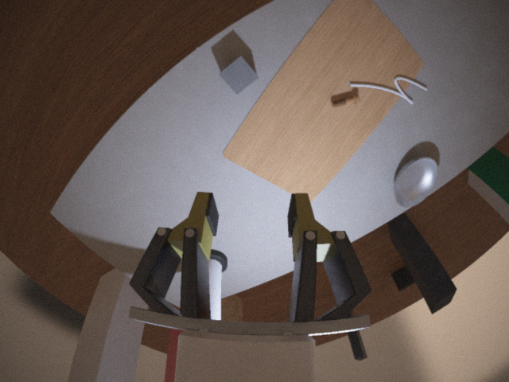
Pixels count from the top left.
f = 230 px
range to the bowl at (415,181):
18.8 in.
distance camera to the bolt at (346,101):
13.9 in.
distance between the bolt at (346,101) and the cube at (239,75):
7.6 in.
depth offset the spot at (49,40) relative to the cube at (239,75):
17.4 in.
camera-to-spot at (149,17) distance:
32.4 in.
